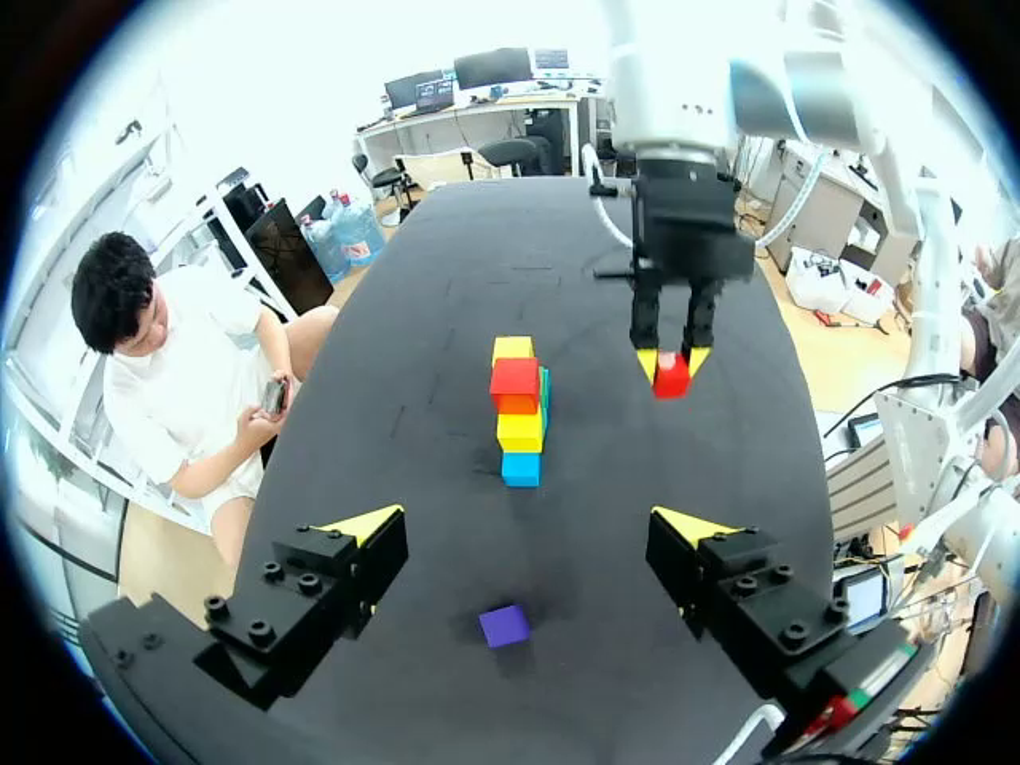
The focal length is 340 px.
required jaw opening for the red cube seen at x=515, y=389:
0.032 metres
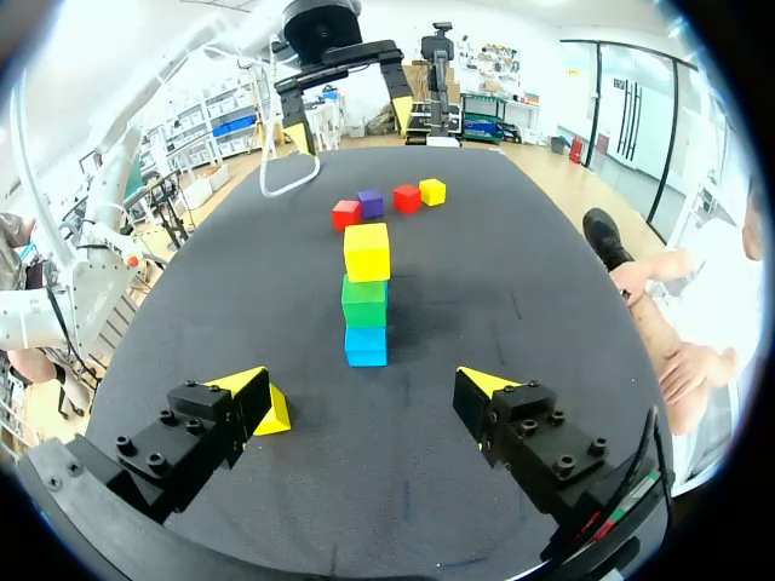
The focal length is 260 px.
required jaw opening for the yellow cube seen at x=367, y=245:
0.029 metres
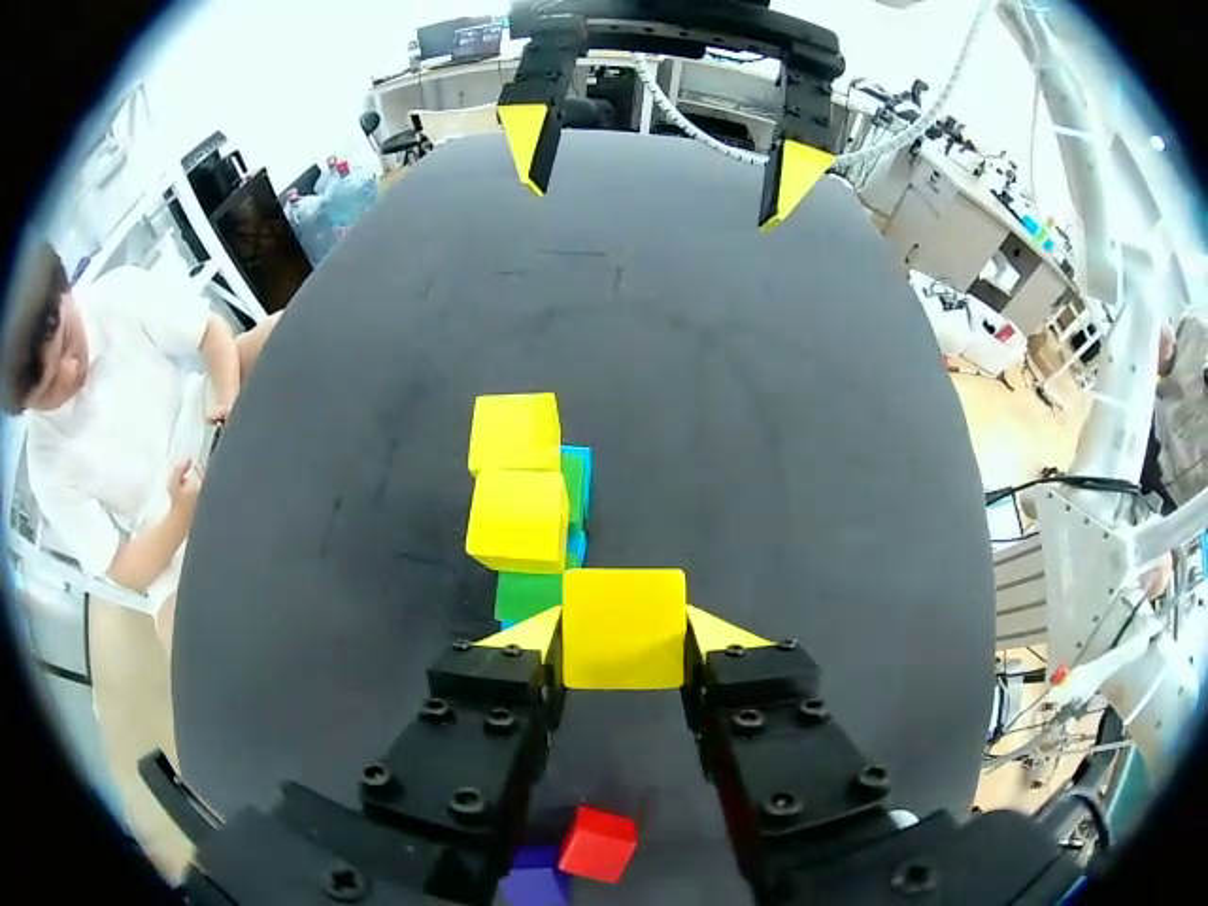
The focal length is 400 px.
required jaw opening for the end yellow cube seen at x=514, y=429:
0.033 metres
